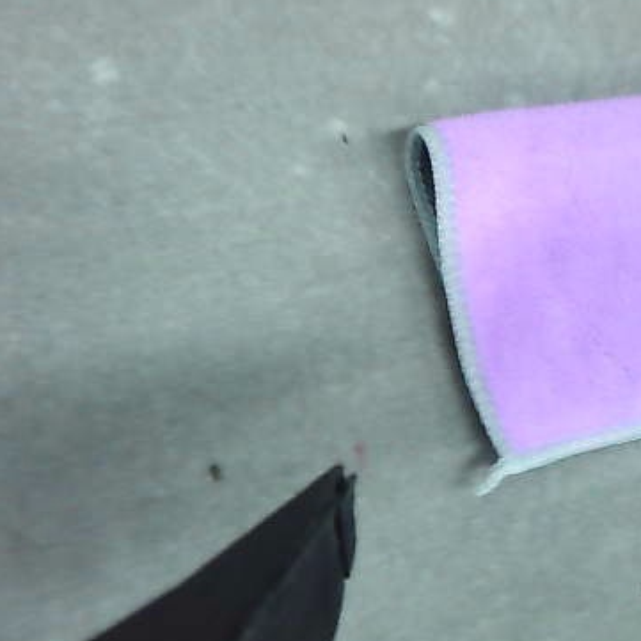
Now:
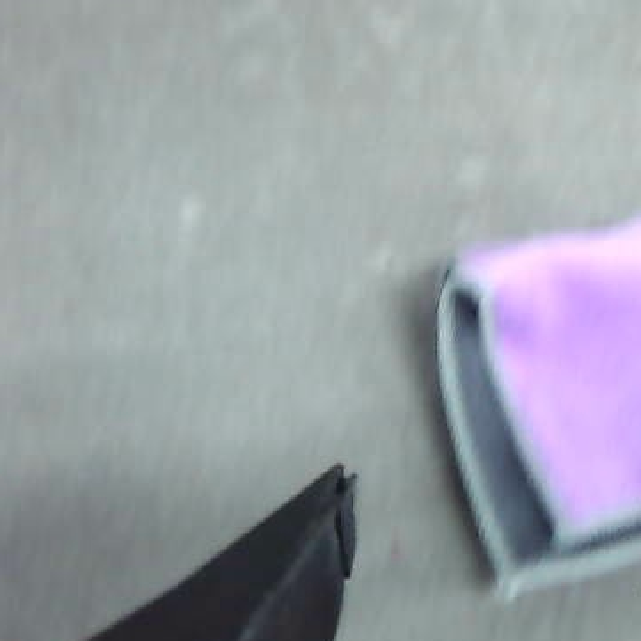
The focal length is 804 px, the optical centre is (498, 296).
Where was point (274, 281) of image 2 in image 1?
[212, 152]
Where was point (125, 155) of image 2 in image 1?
[25, 0]
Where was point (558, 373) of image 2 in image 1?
[540, 254]
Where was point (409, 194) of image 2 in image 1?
[368, 45]
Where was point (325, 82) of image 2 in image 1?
out of view
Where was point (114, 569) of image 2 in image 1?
[45, 483]
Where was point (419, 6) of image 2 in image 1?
out of view
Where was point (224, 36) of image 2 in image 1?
out of view
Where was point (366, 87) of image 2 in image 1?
out of view
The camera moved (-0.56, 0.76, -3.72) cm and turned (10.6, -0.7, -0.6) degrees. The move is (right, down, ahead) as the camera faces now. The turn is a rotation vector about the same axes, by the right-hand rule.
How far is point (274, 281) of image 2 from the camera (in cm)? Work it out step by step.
Match in image 1: (212, 152)
Lens distortion: small
Without the rotation = (212, 152) rotated by (-10.6, 0.7, 0.6) degrees = (228, 300)
Disparity in x = 228 - 274 = -46 px
Pixels from centre = 228 - 498 = -270 px
Depth = (focal length * move right - pixels from centre * move ahead) / disparity = (804 * (-0.56) - (-270) * (-3.72)) / (-46) = (-450.24 - 1004.4) / (-46) = -1454.64 / (-46) = 31.6 cm
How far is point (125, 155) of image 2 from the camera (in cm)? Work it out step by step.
Match in image 1: (25, 0)
Lens distortion: small
Without the rotation = (25, 0) rotated by (-10.6, 0.7, 0.6) degrees = (63, 157)
Disparity in x = 63 - 125 = -62 px
Pixels from centre = 63 - 498 = -435 px
Depth = (focal length * move right - pixels from centre * move ahead) / disparity = (804 * (-0.56) - (-435) * (-3.72)) / (-62) = (-450.24 - 1618.2) / (-62) = -2068.44 / (-62) = 33.4 cm
